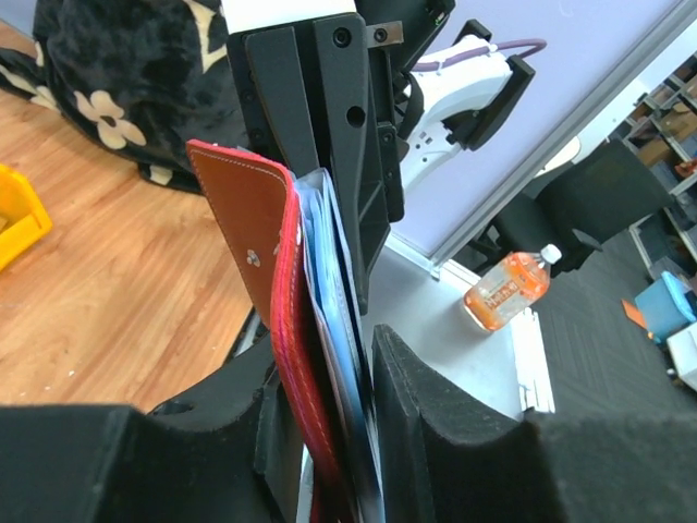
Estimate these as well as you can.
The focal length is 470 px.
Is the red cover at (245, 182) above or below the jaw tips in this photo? The red cover at (245, 182) appears above the jaw tips in the photo.
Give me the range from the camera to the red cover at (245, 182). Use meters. That's 0.130 m.
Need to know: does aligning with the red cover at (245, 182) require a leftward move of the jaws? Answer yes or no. yes
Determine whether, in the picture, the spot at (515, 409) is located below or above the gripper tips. The spot at (515, 409) appears below the gripper tips in the picture.
